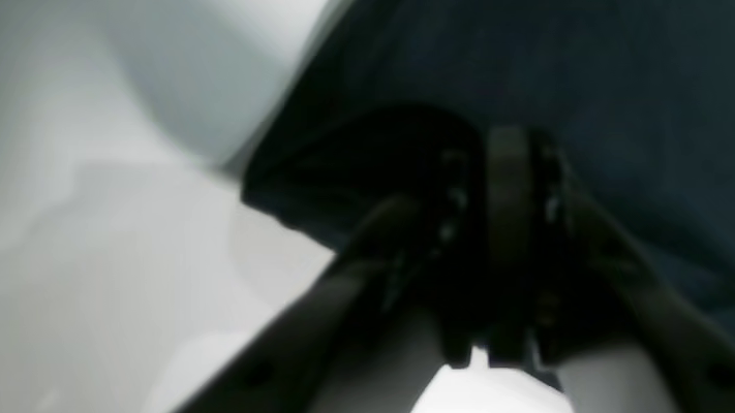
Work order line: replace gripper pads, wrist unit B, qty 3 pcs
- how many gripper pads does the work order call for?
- 3 pcs
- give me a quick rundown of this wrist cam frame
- A dark, navy-to-black item that looks like cloth fills much of the upper right, over a pale surface. Blurry dark gripper parts come in from the bottom and cover part of it. The frame is soft and the dark areas show little detail.
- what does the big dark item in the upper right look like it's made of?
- It looks like soft fabric, though the blur makes it hard to be sure.
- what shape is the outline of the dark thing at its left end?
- a blunt, angled corner
- Does the spot at <649, 49> lie beyond 47 centimeters of the camera? Write 1 for yes and 0 for no.
- 0
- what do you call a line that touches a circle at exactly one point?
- It's called a tangent.
- Is the spot at <196, 117> farther from the camera than the spot at <685, 53>? Write 1 for yes and 0 for no.
- 0
